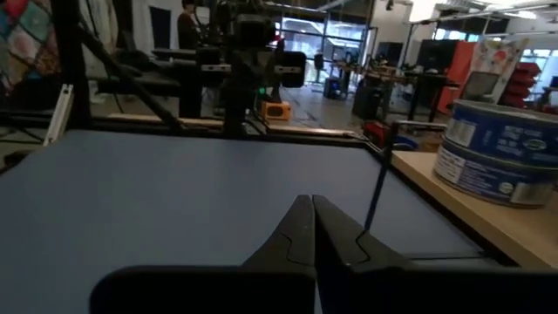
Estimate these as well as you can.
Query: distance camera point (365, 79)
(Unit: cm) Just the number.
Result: 506.0
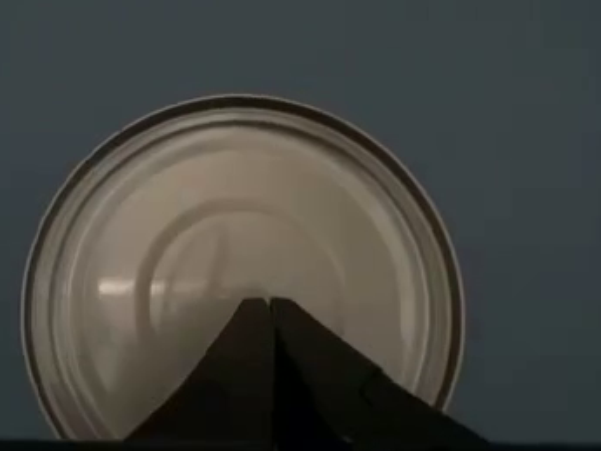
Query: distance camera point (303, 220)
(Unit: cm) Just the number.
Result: 14.3
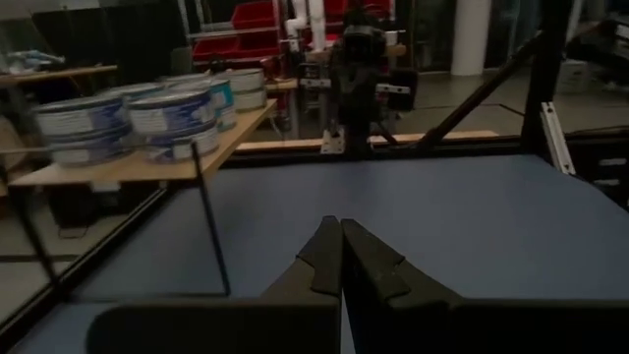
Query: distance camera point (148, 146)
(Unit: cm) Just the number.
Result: 32.6
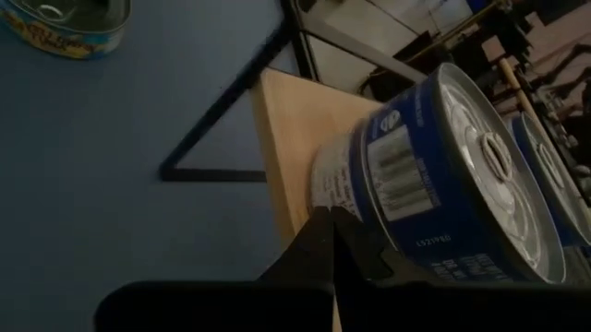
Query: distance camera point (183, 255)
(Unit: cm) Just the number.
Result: 22.9
